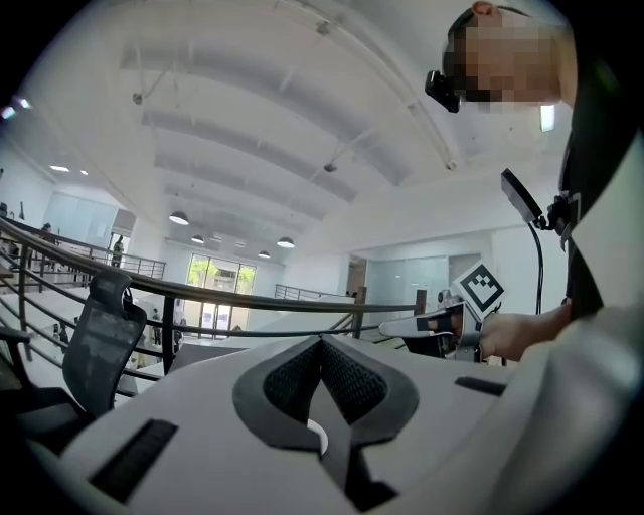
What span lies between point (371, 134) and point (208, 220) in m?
6.913

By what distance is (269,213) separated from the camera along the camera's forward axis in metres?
5.587

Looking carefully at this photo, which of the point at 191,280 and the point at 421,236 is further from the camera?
the point at 191,280

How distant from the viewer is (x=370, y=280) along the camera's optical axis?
5703mm

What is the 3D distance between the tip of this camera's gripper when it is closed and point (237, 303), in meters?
0.779

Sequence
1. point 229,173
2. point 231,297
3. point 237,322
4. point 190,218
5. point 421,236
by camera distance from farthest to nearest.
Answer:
1. point 237,322
2. point 190,218
3. point 229,173
4. point 421,236
5. point 231,297

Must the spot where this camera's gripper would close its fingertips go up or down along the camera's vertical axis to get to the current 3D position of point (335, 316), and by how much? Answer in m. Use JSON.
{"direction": "down", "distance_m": 1.172}

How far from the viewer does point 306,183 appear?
3.850 meters

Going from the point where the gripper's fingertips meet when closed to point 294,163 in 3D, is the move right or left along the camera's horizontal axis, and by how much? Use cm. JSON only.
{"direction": "left", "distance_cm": 69.6}

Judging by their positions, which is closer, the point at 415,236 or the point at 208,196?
the point at 415,236

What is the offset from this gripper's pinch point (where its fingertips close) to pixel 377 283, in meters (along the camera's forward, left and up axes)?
(5.378, -2.064, -0.832)

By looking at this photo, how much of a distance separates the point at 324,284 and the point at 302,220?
2629 mm

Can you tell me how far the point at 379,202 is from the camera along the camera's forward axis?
11.820 ft

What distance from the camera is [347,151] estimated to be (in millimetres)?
2667

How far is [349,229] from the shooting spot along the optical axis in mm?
4305

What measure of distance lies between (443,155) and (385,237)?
79.19 inches

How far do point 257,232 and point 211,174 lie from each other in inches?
136.88

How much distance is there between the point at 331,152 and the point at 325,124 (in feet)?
2.745

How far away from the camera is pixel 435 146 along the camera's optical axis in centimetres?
179.5

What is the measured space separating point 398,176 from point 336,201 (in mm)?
2024

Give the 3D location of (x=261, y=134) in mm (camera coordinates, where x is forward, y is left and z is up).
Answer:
(2510, 1276, 2611)

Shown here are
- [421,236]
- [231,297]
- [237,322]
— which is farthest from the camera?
[237,322]

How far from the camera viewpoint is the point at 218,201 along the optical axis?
187.38 inches

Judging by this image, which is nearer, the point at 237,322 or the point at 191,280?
the point at 191,280

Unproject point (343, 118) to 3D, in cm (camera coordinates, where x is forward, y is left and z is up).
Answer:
(199.7, -35.2, 237.7)

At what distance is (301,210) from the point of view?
501.6 centimetres

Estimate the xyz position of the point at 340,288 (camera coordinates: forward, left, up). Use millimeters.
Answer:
(4771, -573, -912)
